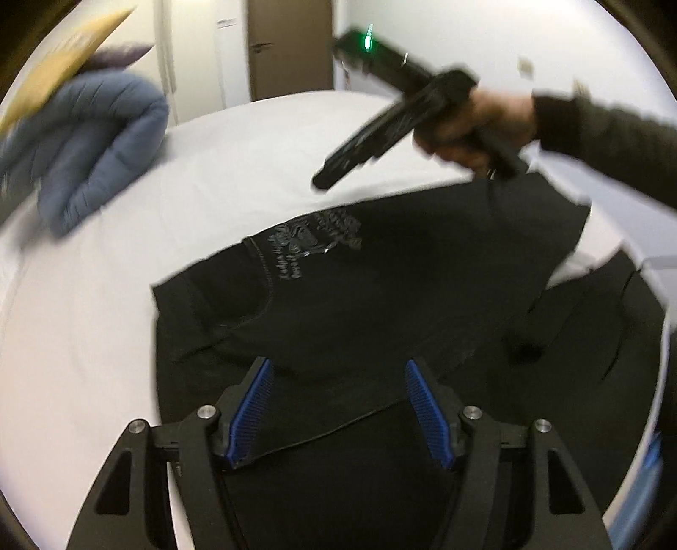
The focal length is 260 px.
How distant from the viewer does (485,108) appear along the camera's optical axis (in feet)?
0.499

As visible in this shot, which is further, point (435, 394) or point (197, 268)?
point (197, 268)

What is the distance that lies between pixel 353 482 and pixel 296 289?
155mm

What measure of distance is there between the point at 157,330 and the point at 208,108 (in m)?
2.333

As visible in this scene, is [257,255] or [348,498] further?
[257,255]

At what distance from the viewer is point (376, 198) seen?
315mm

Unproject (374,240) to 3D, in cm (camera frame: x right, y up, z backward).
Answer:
(3.8, 5.2, -26.3)

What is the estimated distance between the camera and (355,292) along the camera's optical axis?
0.219 metres

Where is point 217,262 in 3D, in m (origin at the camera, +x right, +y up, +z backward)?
(-0.118, 0.029, -0.242)

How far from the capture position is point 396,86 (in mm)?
172

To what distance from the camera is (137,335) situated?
19.5 cm

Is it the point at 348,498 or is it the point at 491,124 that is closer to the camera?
the point at 348,498

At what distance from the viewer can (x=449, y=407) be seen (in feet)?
0.256

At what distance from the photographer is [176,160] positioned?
48.3 cm

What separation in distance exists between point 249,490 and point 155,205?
427 mm

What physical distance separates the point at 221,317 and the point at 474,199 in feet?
1.147

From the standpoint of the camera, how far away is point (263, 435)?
14.1cm

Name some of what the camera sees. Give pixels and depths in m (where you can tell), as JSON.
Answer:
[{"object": "black pants", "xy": [381, 304], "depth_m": 0.210}, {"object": "yellow cushion", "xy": [63, 55]}, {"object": "rolled blue duvet", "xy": [93, 143]}, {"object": "door", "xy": [288, 46]}]
